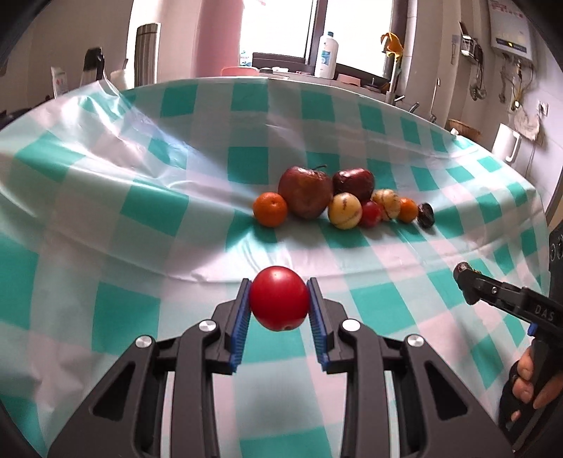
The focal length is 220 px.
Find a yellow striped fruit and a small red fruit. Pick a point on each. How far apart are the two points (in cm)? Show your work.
Yellow striped fruit: at (344, 211), depth ≈ 24.4 cm
Small red fruit: at (372, 213), depth ≈ 26.4 cm
Difference in the image plane ≈ 4.5 cm
Depth difference = 26.4 − 24.4 = 2.0 cm
Distance = √(difference in the image plane² + depth difference²) = √(4.5² + 2.0²) = 4.9 cm
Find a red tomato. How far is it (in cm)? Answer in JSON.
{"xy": [279, 298], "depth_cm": 10.2}
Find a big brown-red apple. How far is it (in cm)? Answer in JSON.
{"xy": [305, 192], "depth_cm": 24.2}
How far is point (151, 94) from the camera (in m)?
0.25
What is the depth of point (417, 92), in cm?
81.8
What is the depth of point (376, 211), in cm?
26.4
